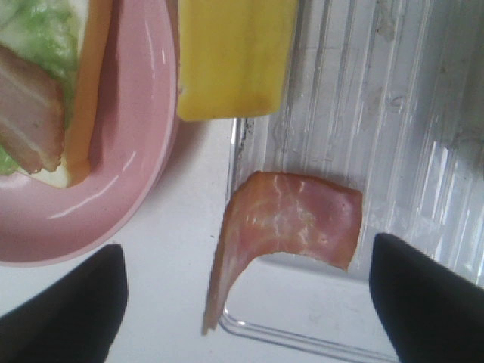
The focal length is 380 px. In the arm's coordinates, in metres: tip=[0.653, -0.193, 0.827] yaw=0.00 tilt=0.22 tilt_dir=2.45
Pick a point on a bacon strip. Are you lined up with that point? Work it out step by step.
Bacon strip: pixel (31, 94)
Where the gripper would land: (261, 205)
Offset right in the image ≈ -0.103 m
Offset up in the image ≈ 0.049 m
Image right, in the arm's axes = (cos(yaw), sin(yaw)) = (cos(0.00), sin(0.00)) = (1.000, 0.000)
Image up, in the arm's axes = (-sin(yaw), cos(yaw)) = (0.000, 1.000)
Move = offset right × image right + offset up × image up = -0.103 × (1.000, 0.000) + 0.049 × (0.000, 1.000) = (-0.103, 0.049) m
Target = tip + move = (0.653, -0.193) + (-0.103, 0.049) = (0.550, -0.144) m
Distance to move = √((-0.103)² + 0.049²) = 0.114 m
Lined up (within 0.02 m)? 0.114 ≥ 0.02, so no
